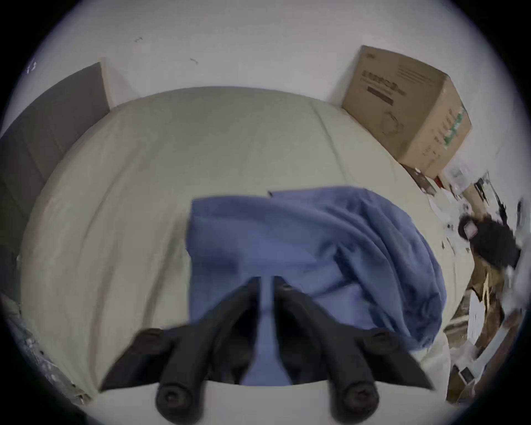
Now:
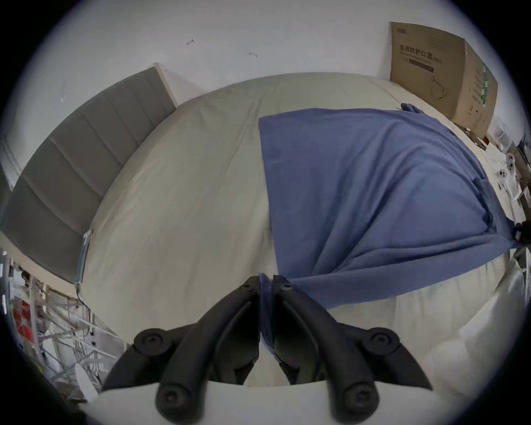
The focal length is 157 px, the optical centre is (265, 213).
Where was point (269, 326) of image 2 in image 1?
moved
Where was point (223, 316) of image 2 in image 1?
on the gripper
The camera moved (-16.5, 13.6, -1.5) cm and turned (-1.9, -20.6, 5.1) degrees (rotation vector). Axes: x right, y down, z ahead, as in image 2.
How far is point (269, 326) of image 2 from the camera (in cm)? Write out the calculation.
Same point in image 1: it moved, so can't triangulate
Depth ≈ 8.8 cm
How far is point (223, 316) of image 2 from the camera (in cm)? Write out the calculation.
Same point in image 1: it moves with the camera, so can't triangulate
Depth ≈ 6.2 cm
